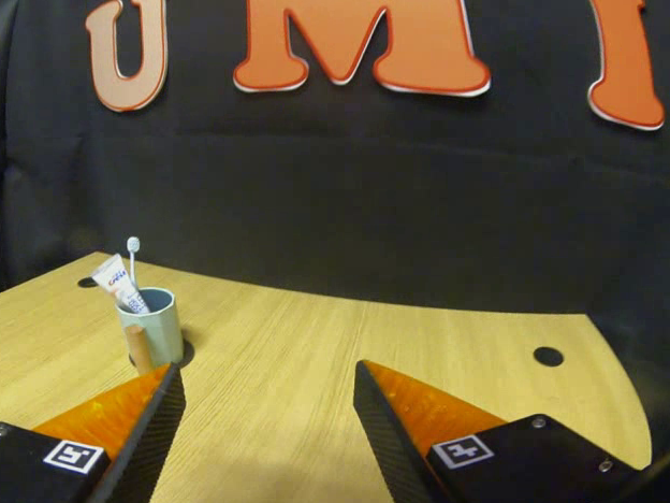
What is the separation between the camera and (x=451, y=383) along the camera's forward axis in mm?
322

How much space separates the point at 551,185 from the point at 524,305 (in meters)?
0.19

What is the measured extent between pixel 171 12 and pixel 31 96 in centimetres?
45.2

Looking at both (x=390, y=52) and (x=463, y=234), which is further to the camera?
(x=463, y=234)

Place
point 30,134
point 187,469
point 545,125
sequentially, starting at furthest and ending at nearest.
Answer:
1. point 30,134
2. point 545,125
3. point 187,469

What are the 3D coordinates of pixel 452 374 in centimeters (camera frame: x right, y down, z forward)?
(13.2, 14.9, 33.5)

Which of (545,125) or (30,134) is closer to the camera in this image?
(545,125)

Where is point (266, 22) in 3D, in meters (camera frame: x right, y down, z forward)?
(-0.061, -0.289, 0.299)

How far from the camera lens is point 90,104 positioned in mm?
422

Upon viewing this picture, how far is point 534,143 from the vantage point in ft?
1.00

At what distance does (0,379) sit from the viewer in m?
0.22

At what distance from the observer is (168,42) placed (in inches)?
13.37

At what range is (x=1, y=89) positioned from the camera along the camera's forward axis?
0.45 m

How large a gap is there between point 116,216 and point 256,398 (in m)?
0.46

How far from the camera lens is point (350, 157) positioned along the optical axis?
0.37 meters

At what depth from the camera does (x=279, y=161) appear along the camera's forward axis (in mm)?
398

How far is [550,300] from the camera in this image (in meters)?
0.40

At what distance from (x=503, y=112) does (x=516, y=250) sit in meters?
0.18

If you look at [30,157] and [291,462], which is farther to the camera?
[30,157]

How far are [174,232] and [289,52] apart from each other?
360mm

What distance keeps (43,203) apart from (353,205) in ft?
2.40

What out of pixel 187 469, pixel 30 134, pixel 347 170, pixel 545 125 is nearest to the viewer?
pixel 187 469

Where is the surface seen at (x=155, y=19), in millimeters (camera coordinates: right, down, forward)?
(-228, -364, 322)
